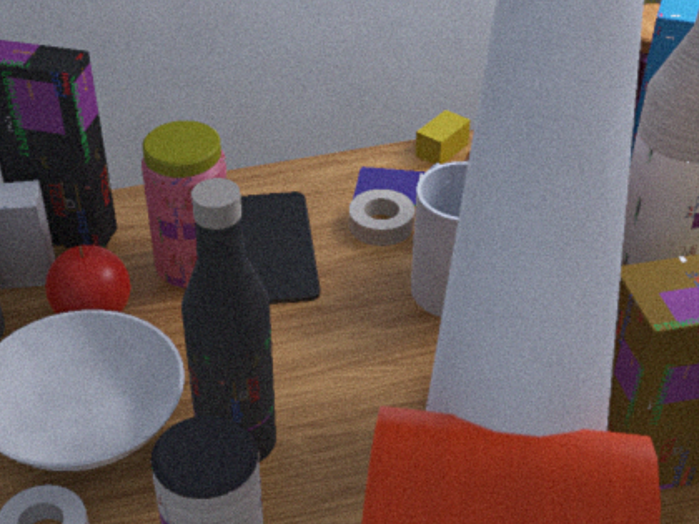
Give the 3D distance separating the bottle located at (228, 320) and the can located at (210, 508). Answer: Somewhere around 0.129 m.
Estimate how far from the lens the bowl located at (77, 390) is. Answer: I'd estimate 0.888 m.
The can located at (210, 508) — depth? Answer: Its depth is about 0.675 m.
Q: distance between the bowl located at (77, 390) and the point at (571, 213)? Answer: 0.600 m or so.
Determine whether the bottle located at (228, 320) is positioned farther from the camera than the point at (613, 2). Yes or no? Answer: Yes
